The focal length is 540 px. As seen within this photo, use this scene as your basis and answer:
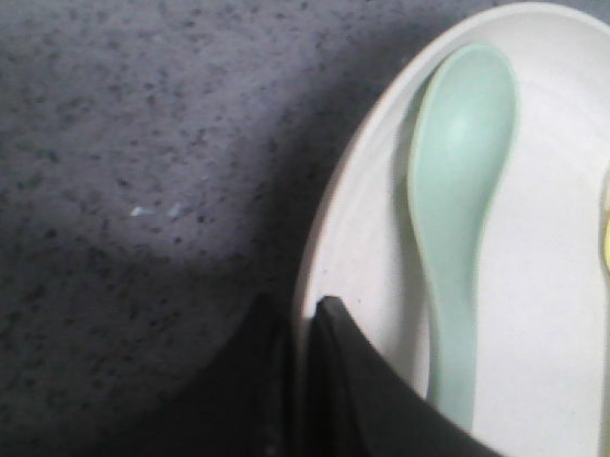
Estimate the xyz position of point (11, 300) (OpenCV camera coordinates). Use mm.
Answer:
(-61, 15, 114)

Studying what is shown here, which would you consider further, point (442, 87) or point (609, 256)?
point (609, 256)

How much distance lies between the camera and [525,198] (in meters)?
0.20

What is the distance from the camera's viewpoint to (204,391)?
3.13 inches

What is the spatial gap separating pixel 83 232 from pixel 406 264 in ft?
0.30

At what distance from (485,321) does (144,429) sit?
14.0cm

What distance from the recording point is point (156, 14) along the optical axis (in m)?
0.14

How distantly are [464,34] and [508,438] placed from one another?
5.19 inches

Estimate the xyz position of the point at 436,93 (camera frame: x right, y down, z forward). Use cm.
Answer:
(3.9, -4.0, 15.9)

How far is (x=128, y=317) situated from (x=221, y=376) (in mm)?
51

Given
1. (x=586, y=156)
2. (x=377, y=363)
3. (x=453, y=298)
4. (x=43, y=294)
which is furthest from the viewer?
(x=586, y=156)

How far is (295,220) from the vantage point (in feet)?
0.51

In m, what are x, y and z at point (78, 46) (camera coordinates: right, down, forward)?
(-0.053, -0.042, 0.124)

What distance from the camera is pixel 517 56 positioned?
0.18 metres

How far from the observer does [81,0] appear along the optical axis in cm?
12.5

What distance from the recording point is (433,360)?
16.7cm

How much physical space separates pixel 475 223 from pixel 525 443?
79 millimetres

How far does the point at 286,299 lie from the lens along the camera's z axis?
15.1 centimetres

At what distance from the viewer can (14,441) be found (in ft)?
0.37

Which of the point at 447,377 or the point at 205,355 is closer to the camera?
the point at 205,355

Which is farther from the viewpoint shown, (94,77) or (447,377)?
(447,377)

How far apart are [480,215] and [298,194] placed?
63 millimetres

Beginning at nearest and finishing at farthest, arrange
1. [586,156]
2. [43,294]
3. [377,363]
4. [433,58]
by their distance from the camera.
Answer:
[377,363]
[43,294]
[433,58]
[586,156]
